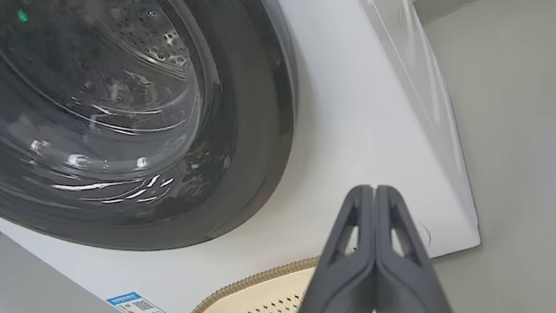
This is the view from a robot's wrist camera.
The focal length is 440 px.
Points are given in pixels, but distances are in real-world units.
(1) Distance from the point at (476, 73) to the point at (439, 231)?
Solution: 16.3 inches
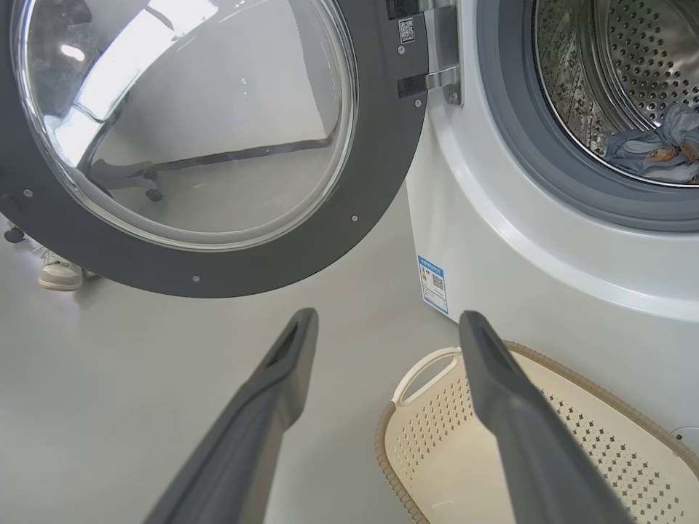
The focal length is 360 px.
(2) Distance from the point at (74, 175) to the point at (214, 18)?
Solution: 7.4 inches
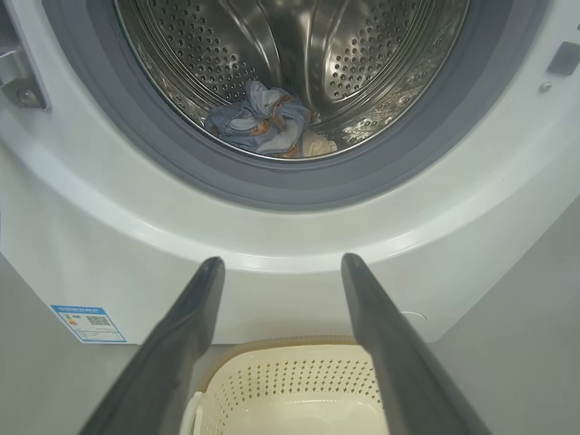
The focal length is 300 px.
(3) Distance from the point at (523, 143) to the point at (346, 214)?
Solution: 6.5 inches
